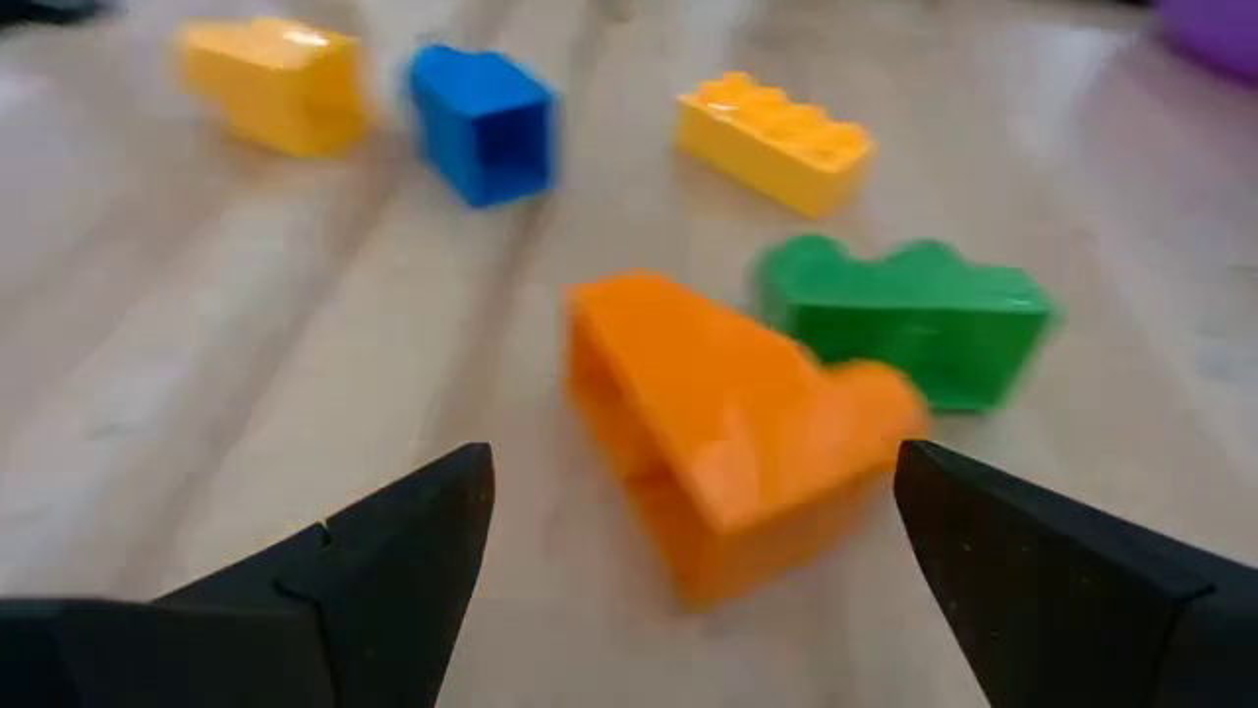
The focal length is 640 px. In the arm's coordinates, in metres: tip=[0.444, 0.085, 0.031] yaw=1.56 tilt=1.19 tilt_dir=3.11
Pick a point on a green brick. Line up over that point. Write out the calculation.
Green brick: pixel (905, 313)
Spot straight below the gripper: (693, 465)
Offset right in the picture ≈ 0.050 m
Offset up in the picture ≈ 0.042 m
Picture right, in the arm's axes = (cos(yaw), sin(yaw)) = (cos(1.56), sin(1.56)) = (0.011, 1.000)
Picture up, in the arm's axes = (-sin(yaw), cos(yaw)) = (-1.000, 0.011)
Move = offset right × picture right + offset up × picture up = 0.050 × (0.011, 1.000) + 0.042 × (-1.000, 0.011) = (-0.041, 0.050) m
Goal = tip + move = (0.444, 0.085) + (-0.041, 0.050) = (0.403, 0.135) m
Length of the move = √((-0.041)² + 0.050²) = 0.065 m
Lined up already (within 0.02 m)? 0.065 ≥ 0.02, so no
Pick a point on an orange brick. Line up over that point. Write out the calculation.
Orange brick: pixel (730, 425)
Spot straight below the gripper: (693, 465)
Offset right in the picture ≈ 0.007 m
Offset up in the picture ≈ 0.007 m
Picture right, in the arm's axes = (cos(yaw), sin(yaw)) = (cos(1.56), sin(1.56)) = (0.011, 1.000)
Picture up, in the arm's axes = (-sin(yaw), cos(yaw)) = (-1.000, 0.011)
Move = offset right × picture right + offset up × picture up = 0.007 × (0.011, 1.000) + 0.007 × (-1.000, 0.011) = (-0.007, 0.007) m
Goal = tip + move = (0.444, 0.085) + (-0.007, 0.007) = (0.437, 0.092) m
Length of the move = √((-0.007)² + 0.007²) = 0.010 m
Lined up already (within 0.02 m)? 0.010 < 0.02, so yes
